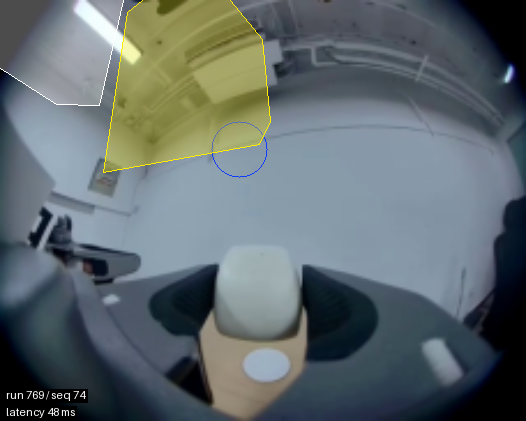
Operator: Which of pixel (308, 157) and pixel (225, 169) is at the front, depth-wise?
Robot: Pixel (308, 157)
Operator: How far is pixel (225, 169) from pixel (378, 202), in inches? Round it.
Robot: Approx. 51 inches
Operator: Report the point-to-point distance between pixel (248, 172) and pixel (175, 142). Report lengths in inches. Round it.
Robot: Approx. 62 inches
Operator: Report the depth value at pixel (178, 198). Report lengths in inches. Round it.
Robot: Approx. 50 inches
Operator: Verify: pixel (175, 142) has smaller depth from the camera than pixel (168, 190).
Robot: No
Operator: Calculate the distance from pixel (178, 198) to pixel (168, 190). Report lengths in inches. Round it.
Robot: Approx. 12 inches
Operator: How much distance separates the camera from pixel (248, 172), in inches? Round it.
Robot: Approx. 41 inches
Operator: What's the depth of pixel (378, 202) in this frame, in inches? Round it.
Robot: Approx. 27 inches
